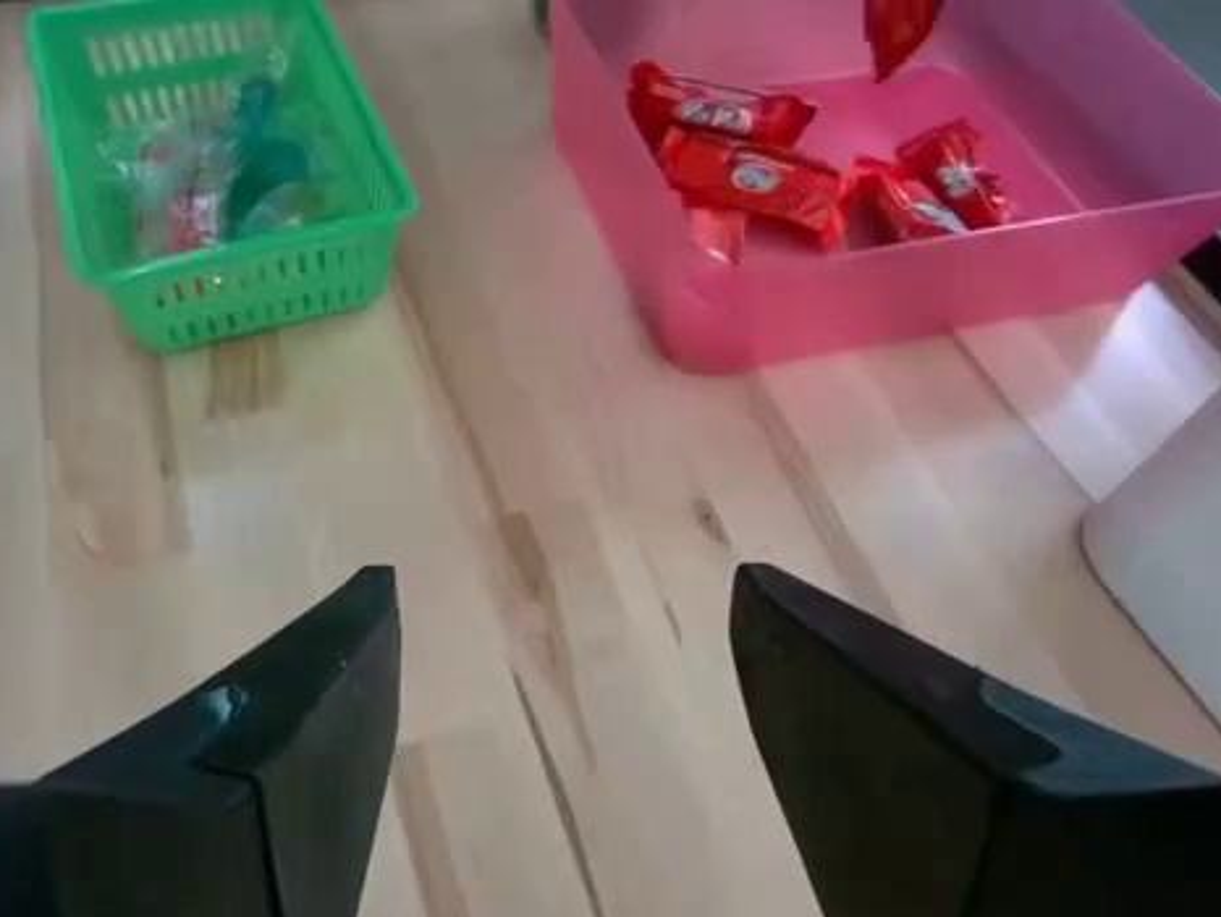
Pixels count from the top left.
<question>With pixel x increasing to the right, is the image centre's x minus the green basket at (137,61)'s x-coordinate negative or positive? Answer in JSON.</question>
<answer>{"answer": "positive"}</answer>
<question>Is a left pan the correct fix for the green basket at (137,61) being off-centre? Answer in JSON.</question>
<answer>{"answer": "yes"}</answer>
